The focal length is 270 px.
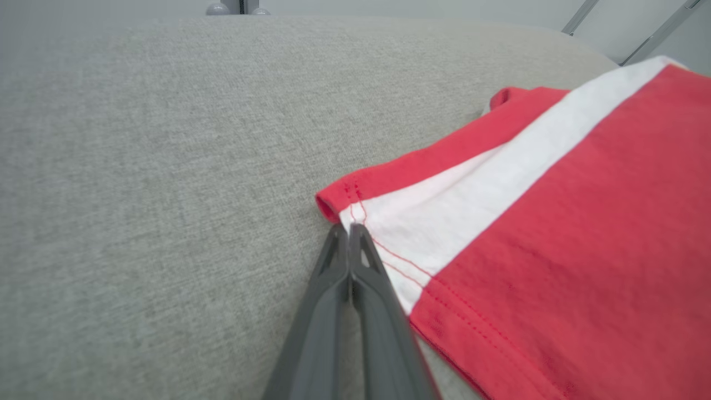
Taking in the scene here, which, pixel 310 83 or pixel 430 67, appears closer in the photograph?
pixel 310 83

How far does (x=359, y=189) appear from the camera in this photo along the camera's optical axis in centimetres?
11.8

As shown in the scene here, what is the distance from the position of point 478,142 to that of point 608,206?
73 millimetres

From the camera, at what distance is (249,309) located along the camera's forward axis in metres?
0.087

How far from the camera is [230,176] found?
11.2cm

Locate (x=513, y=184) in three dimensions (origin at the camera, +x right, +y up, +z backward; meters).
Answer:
(0.080, 0.014, -0.138)

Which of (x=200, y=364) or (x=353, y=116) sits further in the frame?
(x=353, y=116)

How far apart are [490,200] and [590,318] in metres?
0.062

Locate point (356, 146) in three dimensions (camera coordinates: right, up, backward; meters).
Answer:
(0.000, 0.034, -0.141)

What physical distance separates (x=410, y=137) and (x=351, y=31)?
0.433 feet

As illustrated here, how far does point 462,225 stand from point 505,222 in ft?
0.074

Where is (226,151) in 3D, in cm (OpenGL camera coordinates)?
(-5.6, 2.6, -11.8)

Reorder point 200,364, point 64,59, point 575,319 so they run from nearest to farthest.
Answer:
point 200,364, point 575,319, point 64,59

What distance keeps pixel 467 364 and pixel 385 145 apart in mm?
107

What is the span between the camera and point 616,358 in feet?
0.324

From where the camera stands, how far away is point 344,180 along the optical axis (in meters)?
0.117

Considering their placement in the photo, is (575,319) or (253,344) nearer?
(253,344)

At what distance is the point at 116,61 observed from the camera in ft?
0.444

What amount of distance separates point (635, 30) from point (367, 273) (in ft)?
4.454

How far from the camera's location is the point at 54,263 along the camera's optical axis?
0.078 m

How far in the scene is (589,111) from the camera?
16.6cm

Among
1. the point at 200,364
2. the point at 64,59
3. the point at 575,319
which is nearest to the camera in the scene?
the point at 200,364

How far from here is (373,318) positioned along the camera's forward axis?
0.222 ft
